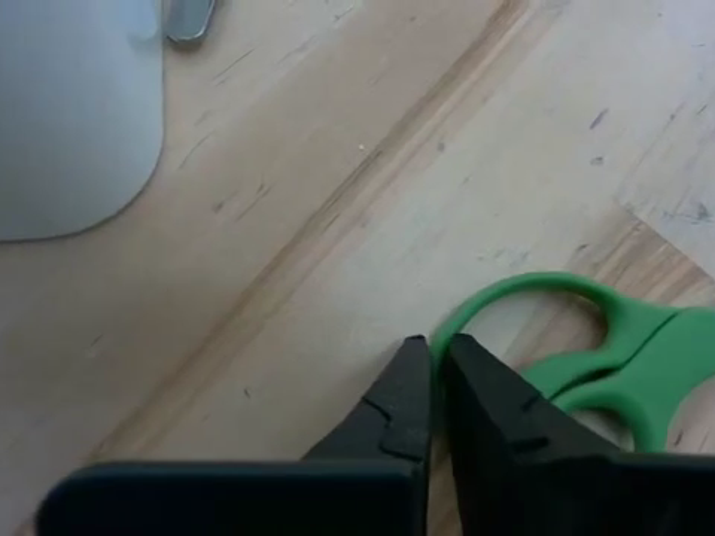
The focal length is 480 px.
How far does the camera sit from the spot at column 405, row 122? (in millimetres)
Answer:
roughly 121 mm
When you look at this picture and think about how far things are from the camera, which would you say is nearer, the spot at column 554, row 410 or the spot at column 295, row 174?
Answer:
the spot at column 554, row 410
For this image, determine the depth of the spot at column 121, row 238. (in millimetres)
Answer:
roughly 107 mm
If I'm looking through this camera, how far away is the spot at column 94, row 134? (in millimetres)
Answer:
roughly 108 mm
